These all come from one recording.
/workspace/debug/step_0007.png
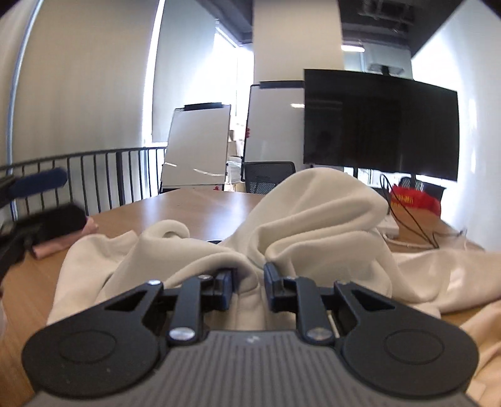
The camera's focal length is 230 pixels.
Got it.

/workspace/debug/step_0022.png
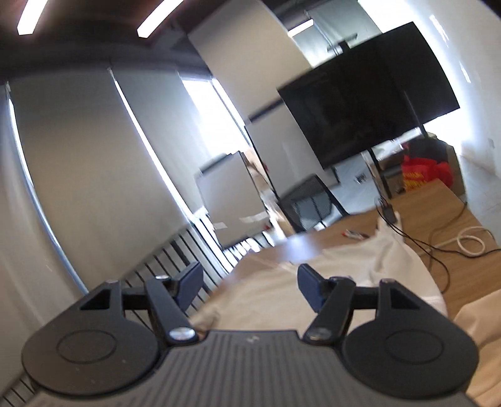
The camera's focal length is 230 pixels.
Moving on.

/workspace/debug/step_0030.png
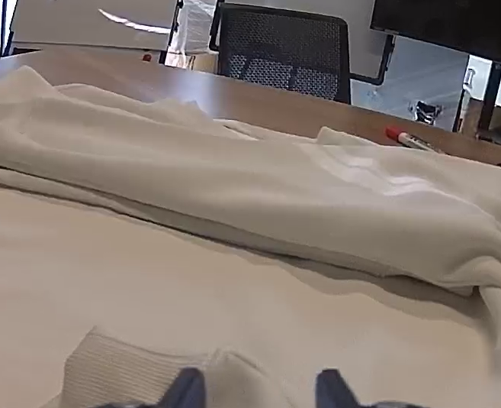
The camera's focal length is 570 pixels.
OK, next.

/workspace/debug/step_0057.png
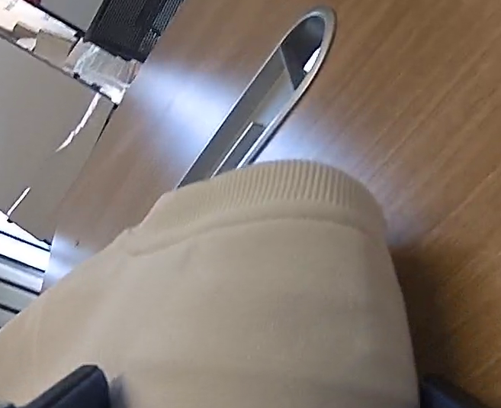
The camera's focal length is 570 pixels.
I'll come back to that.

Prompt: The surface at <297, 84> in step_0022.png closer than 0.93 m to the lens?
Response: no

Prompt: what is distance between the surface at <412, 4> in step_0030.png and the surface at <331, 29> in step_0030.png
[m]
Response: 0.236 m

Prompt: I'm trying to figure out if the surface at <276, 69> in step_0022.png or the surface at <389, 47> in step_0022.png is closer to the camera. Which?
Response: the surface at <389, 47> in step_0022.png

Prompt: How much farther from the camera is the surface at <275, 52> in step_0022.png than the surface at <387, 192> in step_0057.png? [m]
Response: 1.549 m

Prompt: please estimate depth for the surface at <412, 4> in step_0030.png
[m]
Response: 1.433 m

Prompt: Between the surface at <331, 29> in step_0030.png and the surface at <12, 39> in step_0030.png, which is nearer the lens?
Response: the surface at <331, 29> in step_0030.png

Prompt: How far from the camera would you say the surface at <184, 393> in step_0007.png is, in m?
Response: 0.050 m

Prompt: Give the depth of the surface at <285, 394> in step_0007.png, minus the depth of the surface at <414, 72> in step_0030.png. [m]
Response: -1.598 m

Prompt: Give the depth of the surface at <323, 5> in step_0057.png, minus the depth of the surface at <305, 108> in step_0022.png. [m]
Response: -1.367 m

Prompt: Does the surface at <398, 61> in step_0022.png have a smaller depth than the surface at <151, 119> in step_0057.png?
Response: no

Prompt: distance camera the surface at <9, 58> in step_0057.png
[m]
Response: 1.653 m

